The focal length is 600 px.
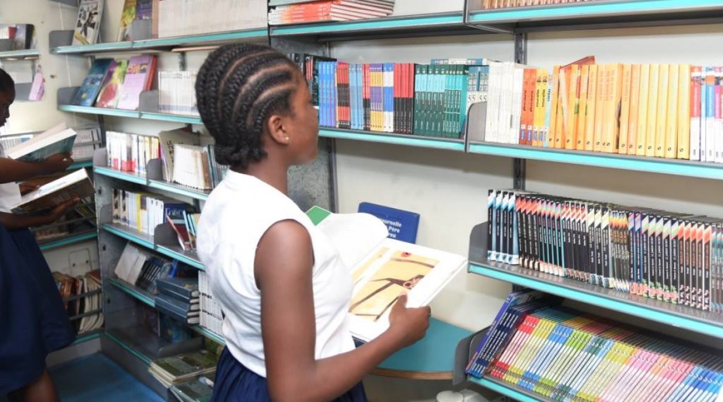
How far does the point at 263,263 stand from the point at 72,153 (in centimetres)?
333

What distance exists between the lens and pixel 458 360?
1.93 meters

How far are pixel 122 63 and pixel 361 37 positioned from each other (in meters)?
1.91

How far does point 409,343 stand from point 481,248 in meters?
0.72

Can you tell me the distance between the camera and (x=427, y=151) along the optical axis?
242 cm

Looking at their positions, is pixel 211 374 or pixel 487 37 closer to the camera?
pixel 487 37

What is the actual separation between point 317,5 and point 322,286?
4.38 feet

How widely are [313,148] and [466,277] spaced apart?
1.34m

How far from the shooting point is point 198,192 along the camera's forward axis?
2.97 meters

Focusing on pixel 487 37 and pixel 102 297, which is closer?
pixel 487 37

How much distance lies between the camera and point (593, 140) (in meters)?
1.62

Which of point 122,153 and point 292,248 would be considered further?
point 122,153

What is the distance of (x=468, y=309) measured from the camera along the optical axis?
2.40 m

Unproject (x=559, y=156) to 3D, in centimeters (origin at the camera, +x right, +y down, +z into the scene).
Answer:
(54, -12, 165)

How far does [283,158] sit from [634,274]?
105 centimetres

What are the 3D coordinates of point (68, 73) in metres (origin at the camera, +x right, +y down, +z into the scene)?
(-1.94, -0.84, 4.00)

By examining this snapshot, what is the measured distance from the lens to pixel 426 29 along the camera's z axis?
89.7 inches

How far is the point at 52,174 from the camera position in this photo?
325 cm

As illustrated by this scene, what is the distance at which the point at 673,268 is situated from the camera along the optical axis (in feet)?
5.17

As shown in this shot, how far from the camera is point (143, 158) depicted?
137 inches

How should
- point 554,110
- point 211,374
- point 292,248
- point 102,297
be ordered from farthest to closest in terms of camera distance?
1. point 102,297
2. point 211,374
3. point 554,110
4. point 292,248

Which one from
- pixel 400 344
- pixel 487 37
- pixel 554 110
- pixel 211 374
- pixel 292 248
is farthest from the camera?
pixel 211 374

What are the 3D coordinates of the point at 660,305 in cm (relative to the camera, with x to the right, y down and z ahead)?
(78, 27, 157)
